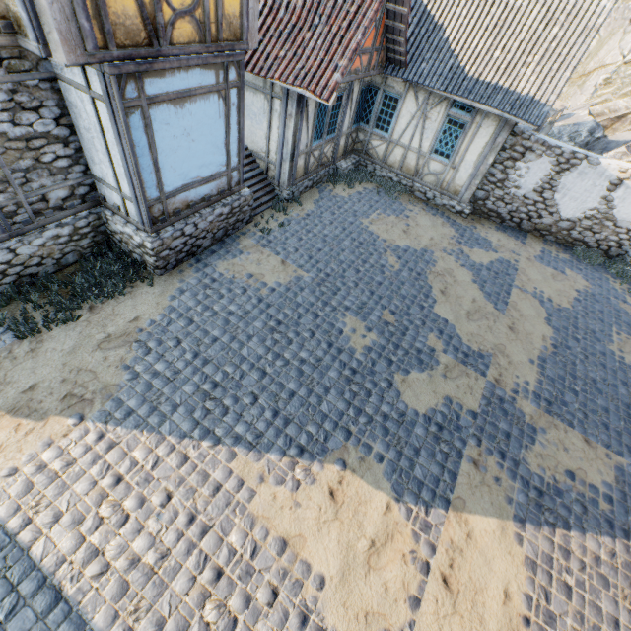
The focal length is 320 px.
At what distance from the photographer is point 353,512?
5043 mm

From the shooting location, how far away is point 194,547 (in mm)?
4410

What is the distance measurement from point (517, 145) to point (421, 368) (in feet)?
28.4

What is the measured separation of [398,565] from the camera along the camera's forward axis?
15.4ft

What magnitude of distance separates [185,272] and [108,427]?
3836mm

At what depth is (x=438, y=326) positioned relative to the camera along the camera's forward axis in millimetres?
8062

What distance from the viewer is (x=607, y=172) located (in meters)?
10.2

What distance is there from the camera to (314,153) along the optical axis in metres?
10.6

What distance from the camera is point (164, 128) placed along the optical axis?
592 centimetres

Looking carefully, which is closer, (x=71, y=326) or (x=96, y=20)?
(x=96, y=20)

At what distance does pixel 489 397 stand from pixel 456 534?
2.96 meters

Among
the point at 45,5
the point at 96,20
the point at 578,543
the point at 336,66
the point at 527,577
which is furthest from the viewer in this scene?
the point at 336,66

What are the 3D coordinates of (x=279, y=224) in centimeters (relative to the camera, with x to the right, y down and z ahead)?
(-109, -275, 952)

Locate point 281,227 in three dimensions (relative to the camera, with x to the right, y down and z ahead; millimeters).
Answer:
(-1034, -2683, 9594)

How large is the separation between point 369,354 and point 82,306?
6140 millimetres

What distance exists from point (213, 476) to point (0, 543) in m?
2.66

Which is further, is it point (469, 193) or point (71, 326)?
point (469, 193)

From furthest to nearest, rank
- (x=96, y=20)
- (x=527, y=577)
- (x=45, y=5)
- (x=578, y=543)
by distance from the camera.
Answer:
(x=578, y=543), (x=527, y=577), (x=96, y=20), (x=45, y=5)

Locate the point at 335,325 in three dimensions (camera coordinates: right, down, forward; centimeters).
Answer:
(48, 25, 747)

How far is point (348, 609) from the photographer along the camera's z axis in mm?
4285

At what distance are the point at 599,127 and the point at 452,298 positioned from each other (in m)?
17.5

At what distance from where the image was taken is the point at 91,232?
23.6ft

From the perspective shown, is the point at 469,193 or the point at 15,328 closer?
the point at 15,328
